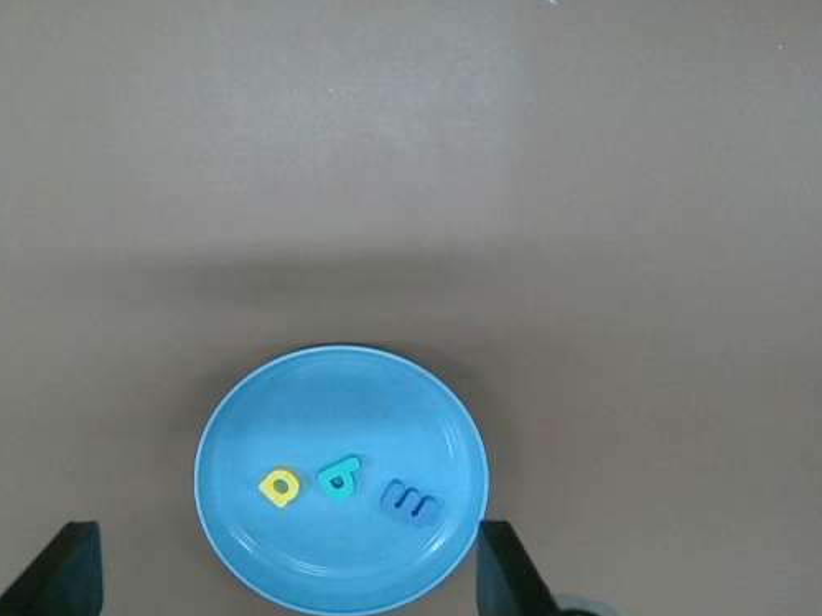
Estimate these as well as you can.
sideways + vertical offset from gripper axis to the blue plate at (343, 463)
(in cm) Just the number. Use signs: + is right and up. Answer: [1.8, -8.0]
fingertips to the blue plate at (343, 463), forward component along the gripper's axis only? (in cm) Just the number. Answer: 27.2
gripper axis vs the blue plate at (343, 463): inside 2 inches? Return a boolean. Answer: false
